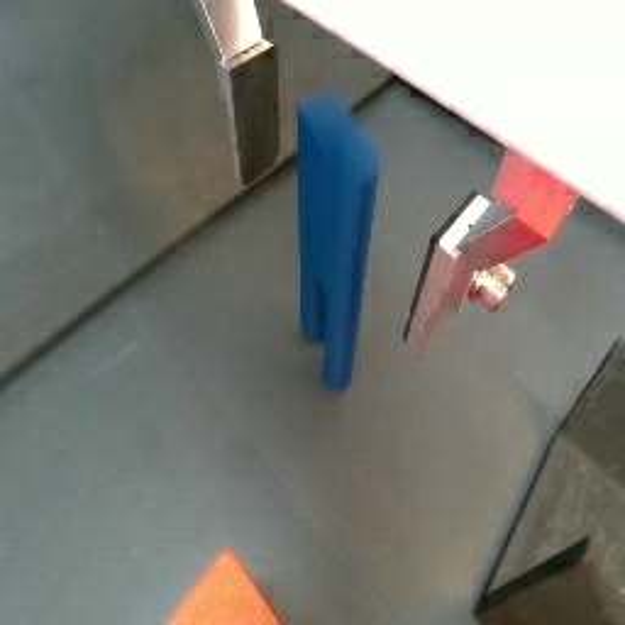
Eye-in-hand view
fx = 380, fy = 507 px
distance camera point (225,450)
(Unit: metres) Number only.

0.182

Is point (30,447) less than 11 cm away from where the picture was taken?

no

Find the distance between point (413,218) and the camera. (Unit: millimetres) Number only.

256

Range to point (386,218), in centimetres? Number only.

25.6

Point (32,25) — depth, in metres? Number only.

0.192

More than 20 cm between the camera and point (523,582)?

no

